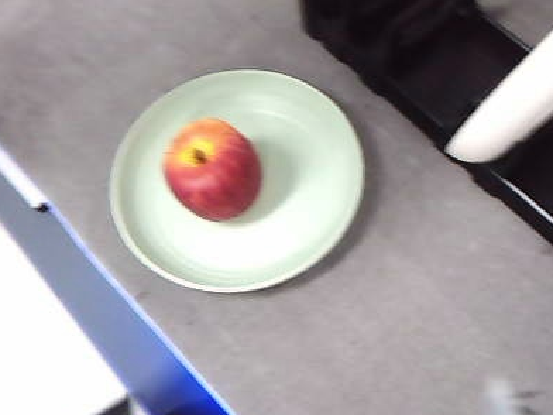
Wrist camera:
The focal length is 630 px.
Width of the apple near (213,168) please.
a: 1.7 inches
b: 2.9 inches
c: 4.9 inches
b: 2.9 inches
Would a 10 inches slot accommodate the plate near (311,165) widthwise?
a: No
b: Yes
b: Yes
Which is nearer to the camera, would you say: the apple near (213,168) or the rack near (480,86)?
a: the apple
b: the rack
a: the apple
What's the depth of the plate near (311,165) in this frame?
a: 36.4 inches
b: 20.7 inches
b: 20.7 inches
